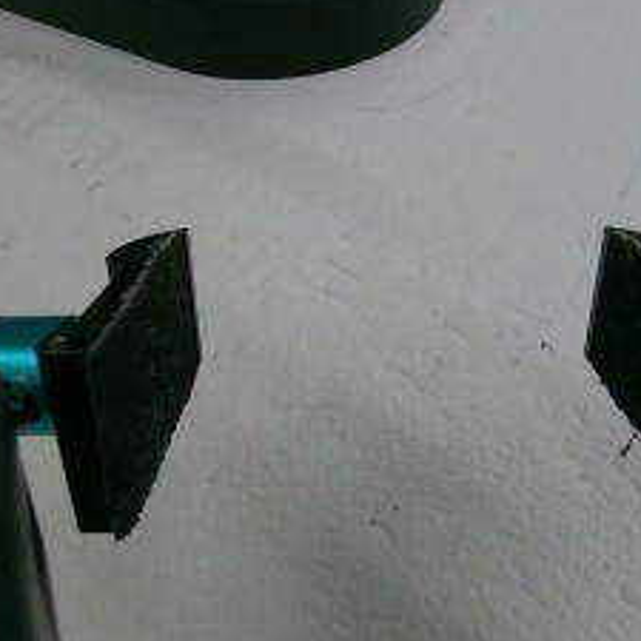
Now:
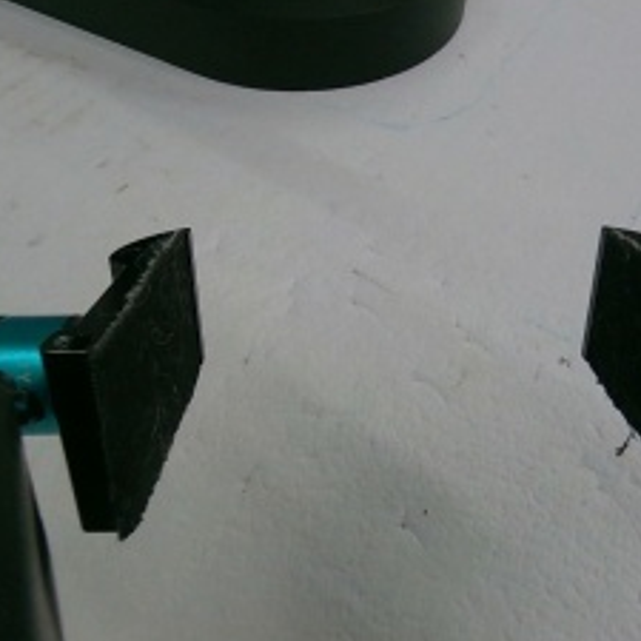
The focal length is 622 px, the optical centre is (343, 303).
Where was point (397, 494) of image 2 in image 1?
[367, 490]
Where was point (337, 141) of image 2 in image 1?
[313, 127]
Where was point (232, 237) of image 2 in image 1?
[203, 231]
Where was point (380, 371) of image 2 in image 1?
[352, 363]
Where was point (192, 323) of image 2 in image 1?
on the gripper
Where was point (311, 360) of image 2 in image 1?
[281, 354]
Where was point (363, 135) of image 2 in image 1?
[339, 120]
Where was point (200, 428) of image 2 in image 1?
hidden
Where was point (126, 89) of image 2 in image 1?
[100, 86]
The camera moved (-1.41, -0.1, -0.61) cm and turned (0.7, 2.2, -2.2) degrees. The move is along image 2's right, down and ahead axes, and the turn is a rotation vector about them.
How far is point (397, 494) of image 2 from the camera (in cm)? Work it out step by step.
Same point in image 1: (367, 490)
Lens distortion: small
Without the rotation = (367, 490) rotated by (-0.7, -2.2, 2.2) degrees = (336, 499)
Disparity in x = 336 - 397 = -61 px
Pixels from centre = 336 - 343 = -7 px
Depth = (focal length × move right - pixels from centre × move ahead) / disparity = (622 × (-1.41) - (-7) × (-0.61)) / (-61) = (-877.02 - 4.27) / (-61) = -881.29 / (-61) = 14.4 cm
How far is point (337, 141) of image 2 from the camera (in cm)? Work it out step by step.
Same point in image 1: (313, 127)
Lens distortion: small
Without the rotation = (313, 127) rotated by (-0.7, -2.2, 2.2) degrees = (296, 133)
Disparity in x = 296 - 337 = -41 px
Pixels from centre = 296 - 343 = -47 px
Depth = (focal length × move right - pixels from centre × move ahead) / disparity = (622 × (-1.41) - (-47) × (-0.61)) / (-41) = (-877.02 - 28.67) / (-41) = -905.69 / (-41) = 22.1 cm
